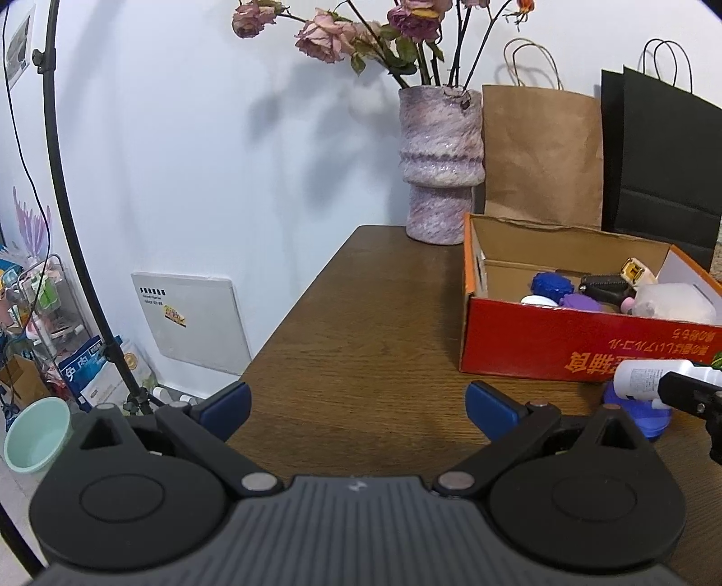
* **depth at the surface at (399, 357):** 28.3 centimetres
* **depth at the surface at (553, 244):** 39.1 centimetres
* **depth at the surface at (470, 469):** 6.3 centimetres
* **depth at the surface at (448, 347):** 28.9 centimetres
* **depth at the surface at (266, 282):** 78.0 centimetres
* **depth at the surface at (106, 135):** 68.6 centimetres
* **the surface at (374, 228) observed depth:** 58.8 centimetres
